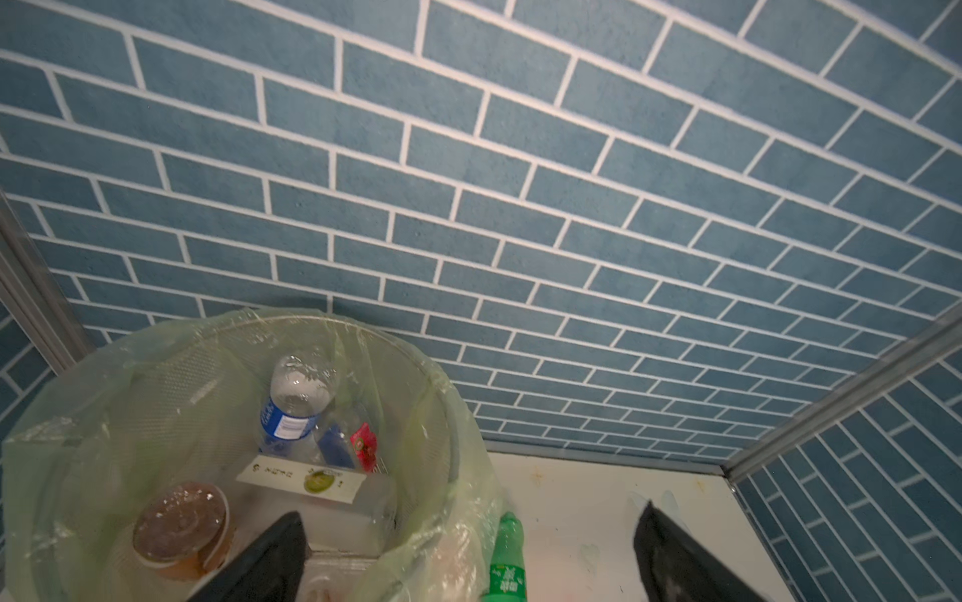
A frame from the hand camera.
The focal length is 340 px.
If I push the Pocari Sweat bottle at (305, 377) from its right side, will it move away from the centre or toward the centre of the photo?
Away from the centre
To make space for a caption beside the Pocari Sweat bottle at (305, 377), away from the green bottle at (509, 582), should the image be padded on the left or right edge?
Left
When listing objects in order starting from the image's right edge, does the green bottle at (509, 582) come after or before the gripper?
Before
